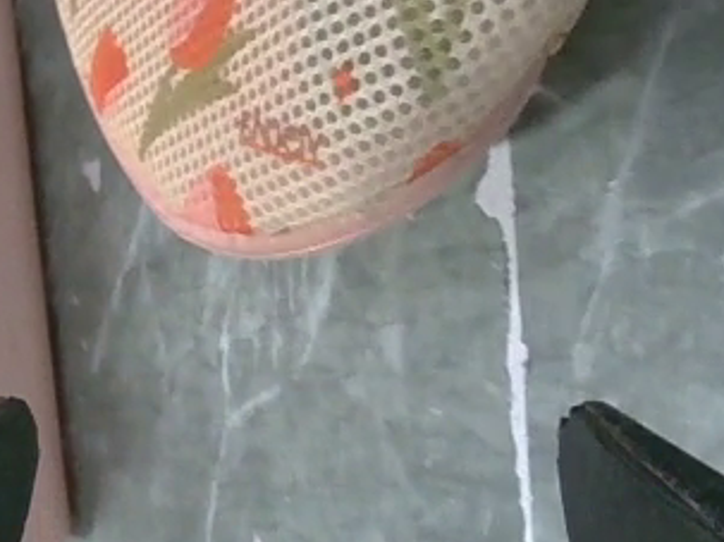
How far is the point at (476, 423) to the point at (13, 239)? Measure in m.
0.205m.
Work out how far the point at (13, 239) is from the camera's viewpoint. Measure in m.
0.360m.
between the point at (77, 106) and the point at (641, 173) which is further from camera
The point at (77, 106).
